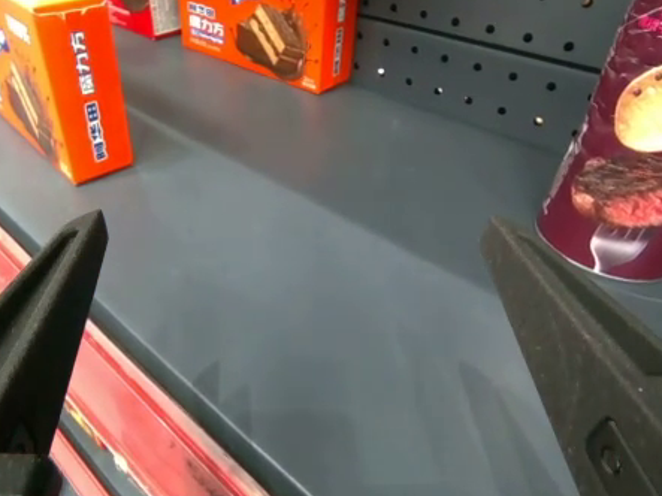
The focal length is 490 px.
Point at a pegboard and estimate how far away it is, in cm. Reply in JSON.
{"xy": [461, 64], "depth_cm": 39.3}
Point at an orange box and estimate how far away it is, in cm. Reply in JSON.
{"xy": [41, 79], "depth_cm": 28.4}
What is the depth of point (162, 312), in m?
0.22
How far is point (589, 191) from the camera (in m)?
0.24
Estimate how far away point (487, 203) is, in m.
0.30
